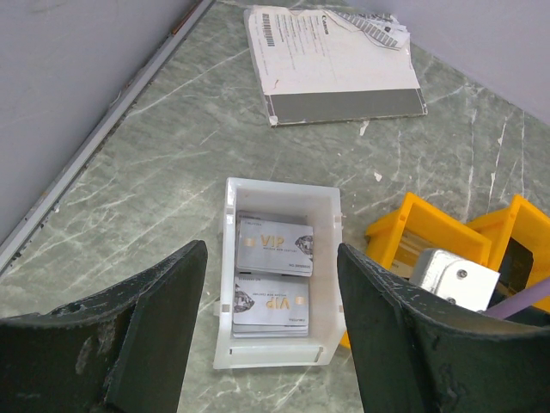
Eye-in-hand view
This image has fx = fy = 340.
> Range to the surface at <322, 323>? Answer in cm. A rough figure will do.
36 centimetres.
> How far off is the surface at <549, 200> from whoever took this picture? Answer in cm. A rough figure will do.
54 centimetres.
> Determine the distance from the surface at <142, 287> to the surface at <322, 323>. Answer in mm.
296 millimetres.
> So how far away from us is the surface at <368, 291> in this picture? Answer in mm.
102 millimetres.
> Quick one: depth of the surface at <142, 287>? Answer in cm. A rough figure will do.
9 centimetres.
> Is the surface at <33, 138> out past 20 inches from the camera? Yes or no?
No.
